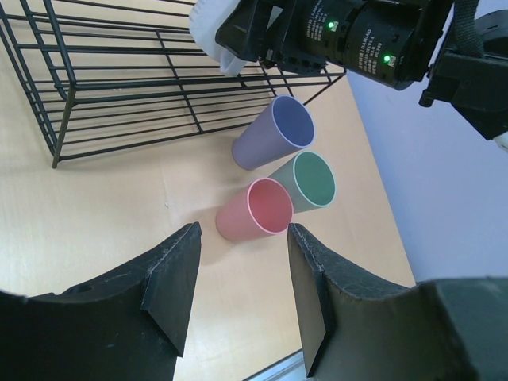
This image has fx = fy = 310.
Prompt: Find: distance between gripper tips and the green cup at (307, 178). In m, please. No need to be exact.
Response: Approximately 0.36 meters.

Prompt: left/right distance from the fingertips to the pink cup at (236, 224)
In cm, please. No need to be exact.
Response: Around 2 centimeters left.

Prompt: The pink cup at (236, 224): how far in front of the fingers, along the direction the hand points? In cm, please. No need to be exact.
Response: Something like 15 centimeters.

